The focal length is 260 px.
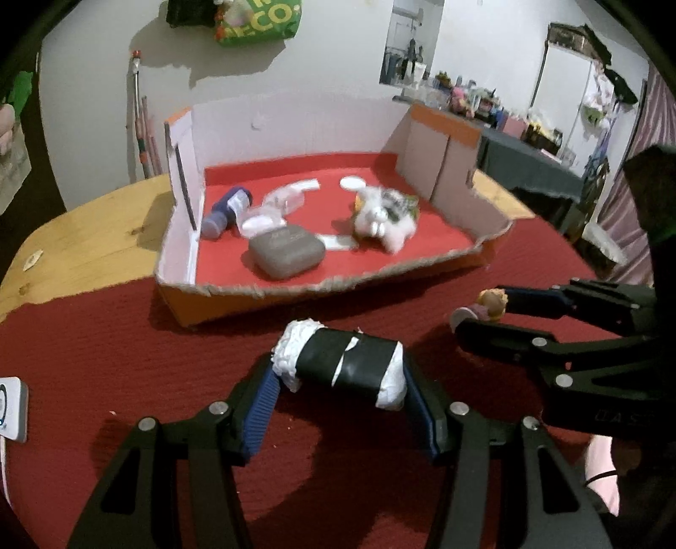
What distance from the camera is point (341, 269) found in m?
0.194

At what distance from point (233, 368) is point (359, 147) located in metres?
0.297

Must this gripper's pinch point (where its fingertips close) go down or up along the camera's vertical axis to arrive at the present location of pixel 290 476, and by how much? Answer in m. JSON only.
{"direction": "down", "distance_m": 0.058}

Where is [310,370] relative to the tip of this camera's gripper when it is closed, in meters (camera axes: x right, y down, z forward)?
(-0.011, -0.003, -0.029)

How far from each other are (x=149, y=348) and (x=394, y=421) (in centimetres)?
16.3

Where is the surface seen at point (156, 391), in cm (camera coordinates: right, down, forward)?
(-11.1, 6.1, 12.2)

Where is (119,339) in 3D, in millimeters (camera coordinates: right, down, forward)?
(-160, 35, 137)

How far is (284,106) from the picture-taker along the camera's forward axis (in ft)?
0.767

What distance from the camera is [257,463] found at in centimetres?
10.8

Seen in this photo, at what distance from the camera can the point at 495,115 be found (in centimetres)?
95.4

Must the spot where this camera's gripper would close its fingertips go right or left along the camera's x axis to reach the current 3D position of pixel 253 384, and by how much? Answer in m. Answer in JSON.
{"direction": "left", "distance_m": 0.032}

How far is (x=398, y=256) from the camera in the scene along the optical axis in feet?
0.691

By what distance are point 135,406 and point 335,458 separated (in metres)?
0.125

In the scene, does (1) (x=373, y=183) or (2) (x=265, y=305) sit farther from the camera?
(1) (x=373, y=183)

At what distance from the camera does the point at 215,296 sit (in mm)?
127

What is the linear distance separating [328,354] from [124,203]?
14.70 inches

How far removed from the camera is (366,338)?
0.112 m

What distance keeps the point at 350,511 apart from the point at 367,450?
0.118 ft

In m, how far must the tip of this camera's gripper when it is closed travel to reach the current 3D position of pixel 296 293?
0.040

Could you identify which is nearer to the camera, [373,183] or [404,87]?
[373,183]

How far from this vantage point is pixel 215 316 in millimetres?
145

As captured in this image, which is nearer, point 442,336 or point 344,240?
point 442,336

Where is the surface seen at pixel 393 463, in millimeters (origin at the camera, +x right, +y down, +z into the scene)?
(29, 91, 113)

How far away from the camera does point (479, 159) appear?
716 mm

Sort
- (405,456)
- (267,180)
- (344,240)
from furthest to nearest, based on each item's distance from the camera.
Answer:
(267,180)
(344,240)
(405,456)

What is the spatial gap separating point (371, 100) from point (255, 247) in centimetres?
24.2

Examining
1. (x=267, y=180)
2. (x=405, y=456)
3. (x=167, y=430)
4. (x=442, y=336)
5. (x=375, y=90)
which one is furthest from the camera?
(x=375, y=90)
